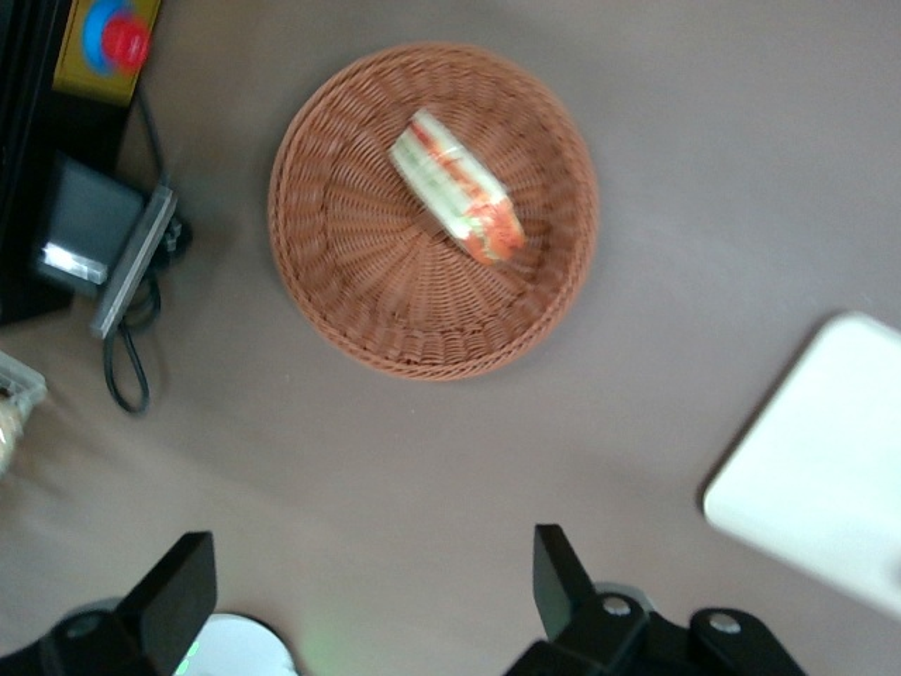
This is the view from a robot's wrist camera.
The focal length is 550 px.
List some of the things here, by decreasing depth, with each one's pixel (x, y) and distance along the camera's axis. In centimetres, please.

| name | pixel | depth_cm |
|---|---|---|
| clear plastic container | [21, 387] | 59.7 |
| white rectangular board | [813, 483] | 59.4 |
| brown wicker basket | [352, 247] | 54.1 |
| red emergency stop button | [125, 41] | 43.3 |
| wrapped sandwich | [470, 204] | 40.7 |

